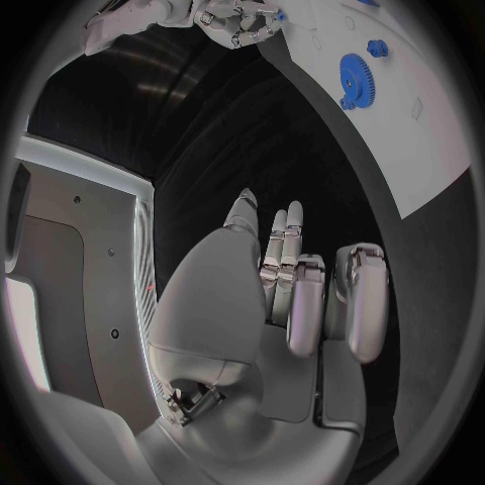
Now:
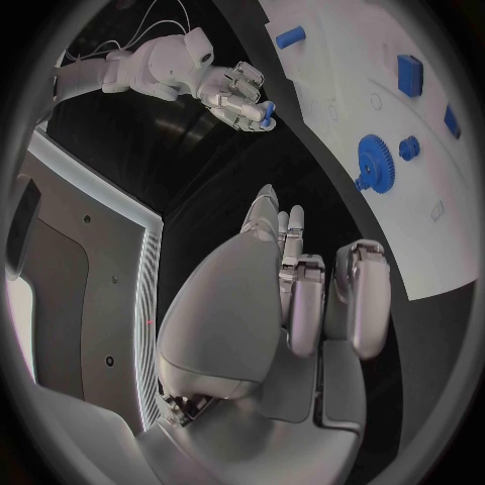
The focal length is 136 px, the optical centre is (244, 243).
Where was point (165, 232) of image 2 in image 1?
[156, 198]
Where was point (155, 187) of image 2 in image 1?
[142, 152]
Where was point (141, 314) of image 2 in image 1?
[141, 282]
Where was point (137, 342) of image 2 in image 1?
[139, 310]
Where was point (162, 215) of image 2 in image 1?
[152, 181]
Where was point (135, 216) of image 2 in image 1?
[125, 186]
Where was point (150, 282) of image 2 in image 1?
[146, 249]
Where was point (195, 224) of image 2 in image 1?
[186, 181]
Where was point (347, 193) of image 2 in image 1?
[335, 123]
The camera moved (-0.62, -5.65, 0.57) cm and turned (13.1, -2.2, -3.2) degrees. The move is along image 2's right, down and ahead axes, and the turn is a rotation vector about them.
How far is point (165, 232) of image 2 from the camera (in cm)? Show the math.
Same point in image 1: (156, 198)
Lens distortion: too large to triangulate
Estimated depth: about 138.0 cm
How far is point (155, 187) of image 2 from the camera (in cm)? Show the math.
Same point in image 1: (142, 152)
Lens distortion: too large to triangulate
Estimated depth: about 118.4 cm
